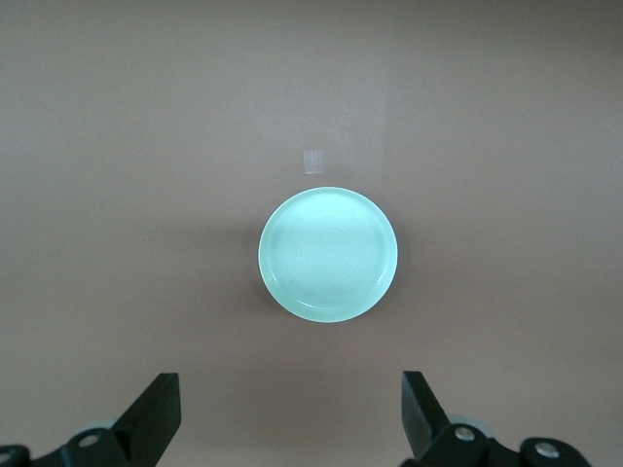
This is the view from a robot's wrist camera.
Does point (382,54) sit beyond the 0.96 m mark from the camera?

no

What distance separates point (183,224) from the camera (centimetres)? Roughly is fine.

51 cm

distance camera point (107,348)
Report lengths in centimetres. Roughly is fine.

54 cm

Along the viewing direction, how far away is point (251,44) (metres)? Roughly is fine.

0.46 m

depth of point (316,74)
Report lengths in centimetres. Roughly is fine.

47 cm

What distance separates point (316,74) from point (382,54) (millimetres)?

85 mm

